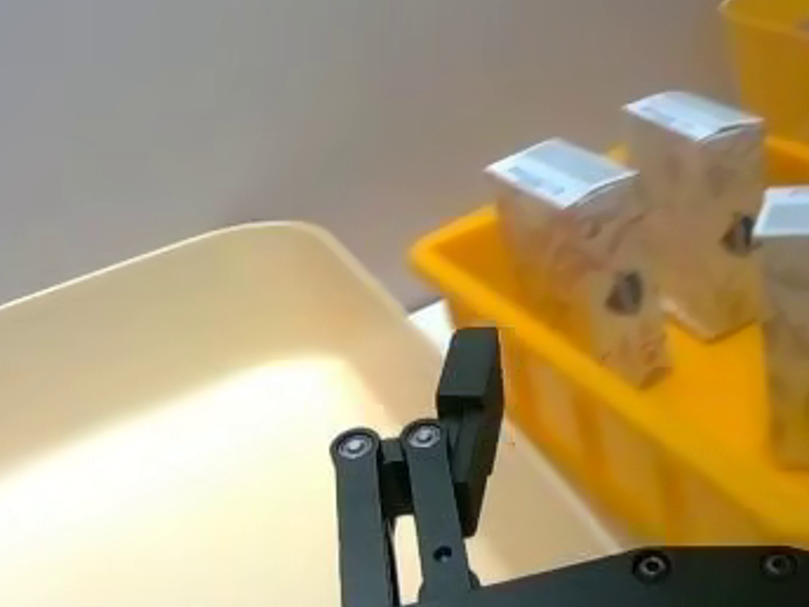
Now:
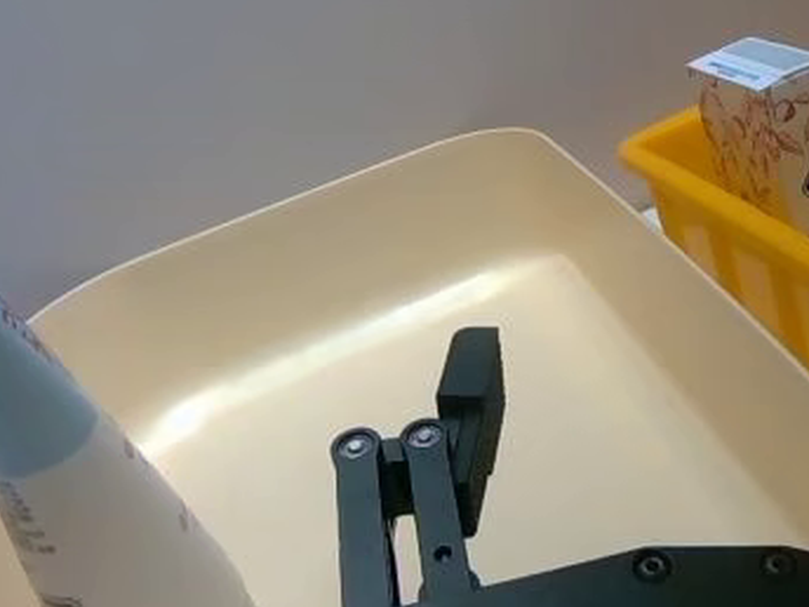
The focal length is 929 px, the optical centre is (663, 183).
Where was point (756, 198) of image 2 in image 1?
[554, 312]
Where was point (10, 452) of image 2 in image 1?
out of view
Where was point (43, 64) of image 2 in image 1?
out of view
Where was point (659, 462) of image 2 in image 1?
hidden
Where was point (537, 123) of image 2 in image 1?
[317, 213]
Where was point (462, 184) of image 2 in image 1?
[227, 282]
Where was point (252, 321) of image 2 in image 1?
out of view
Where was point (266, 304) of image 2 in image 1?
out of view
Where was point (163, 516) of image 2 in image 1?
out of view
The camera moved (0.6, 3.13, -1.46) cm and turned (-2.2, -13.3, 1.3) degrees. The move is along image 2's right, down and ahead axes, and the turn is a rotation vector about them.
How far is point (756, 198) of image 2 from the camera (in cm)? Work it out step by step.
Match in image 1: (554, 312)
Lens distortion: small
Without the rotation = (554, 312) rotated by (2.2, 13.3, -1.3) degrees = (773, 276)
Parallax in y = 276 - 198 = 78 px
Pixels from centre = 276 - 183 = 93 px
Depth = (focal length * move down - pixels from centre * move ahead) / parallax = (929 * 3.13 - 93 * (-1.46)) / 78 = (2907.77 - (-135.78)) / 78 = 3043.55 / 78 = 39.0 cm
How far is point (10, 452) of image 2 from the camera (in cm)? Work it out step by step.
Match in image 1: out of view, so can't triangulate
Estimated depth ~ 22.2 cm
